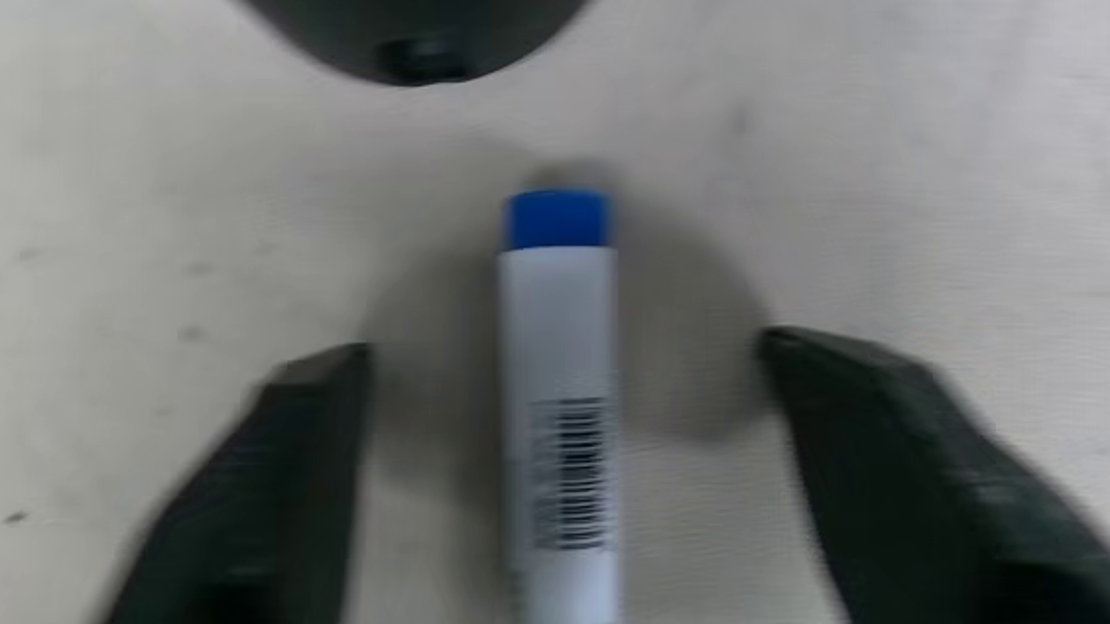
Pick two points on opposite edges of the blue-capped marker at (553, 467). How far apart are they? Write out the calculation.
Physical size: about 1.3 cm
Opposite edges: (509, 468), (615, 466)
Apparent size = sqrt((615 - 509)^2 + (468 - 466)^2) = 106 px
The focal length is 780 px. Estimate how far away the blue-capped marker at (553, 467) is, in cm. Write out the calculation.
Depth = focal length * physical size / apparent size = 780 * 1.3 / 106 = 9.6 cm
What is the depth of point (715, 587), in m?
0.10
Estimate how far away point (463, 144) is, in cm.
10.9
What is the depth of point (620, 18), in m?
0.11
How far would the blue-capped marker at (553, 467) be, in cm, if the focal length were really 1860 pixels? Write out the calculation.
Depth = focal length * physical size / apparent size = 1860 * 1.3 / 106 = 22.8 cm
